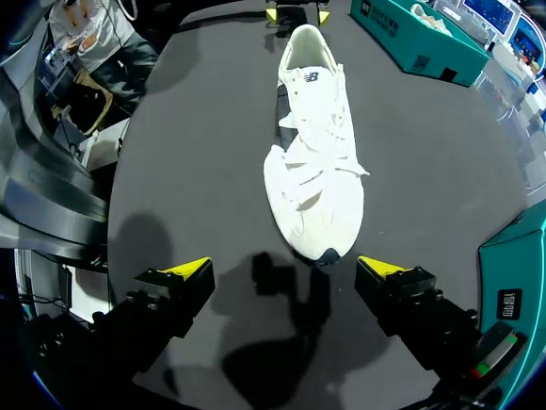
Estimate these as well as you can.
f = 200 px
- Please estimate how far pixel (331, 81) lies from pixel (172, 137). Measure in centimetres.
- ~26.0 cm
- From this vantage point, how far off is pixel (174, 129) in centimetres?
- ~29.7 cm
- Give me the direct distance from pixel (174, 129) to pixel (360, 353). Measure in centimetres.
- ~43.6 cm
- what is distance of pixel (198, 337) to the camera
Measure in centimetres.
- ~20.5 cm
- What's the camera's distance to pixel (360, 353) in centimetres?
- ~18.2 cm
- Find the distance between pixel (136, 110) and the camera. Measure in centimetres.
- ~32.7 cm
